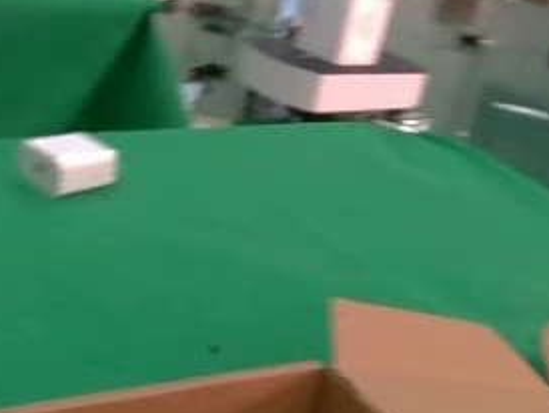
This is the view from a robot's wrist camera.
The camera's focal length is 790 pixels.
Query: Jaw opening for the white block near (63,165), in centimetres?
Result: 6.7 centimetres
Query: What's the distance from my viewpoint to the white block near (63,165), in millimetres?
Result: 543 millimetres
